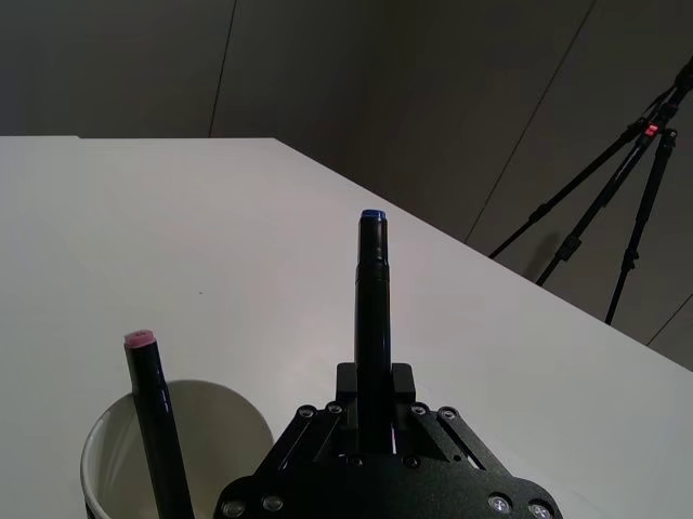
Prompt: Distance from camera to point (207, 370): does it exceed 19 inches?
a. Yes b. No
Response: b.

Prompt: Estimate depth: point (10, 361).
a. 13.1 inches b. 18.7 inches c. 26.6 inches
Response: a.

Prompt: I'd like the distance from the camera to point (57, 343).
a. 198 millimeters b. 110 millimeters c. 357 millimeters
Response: c.

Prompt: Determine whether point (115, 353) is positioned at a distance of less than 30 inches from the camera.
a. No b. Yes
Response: b.

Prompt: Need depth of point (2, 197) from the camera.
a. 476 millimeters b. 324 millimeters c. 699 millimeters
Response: a.

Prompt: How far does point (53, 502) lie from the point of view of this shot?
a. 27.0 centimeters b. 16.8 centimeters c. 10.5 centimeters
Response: a.

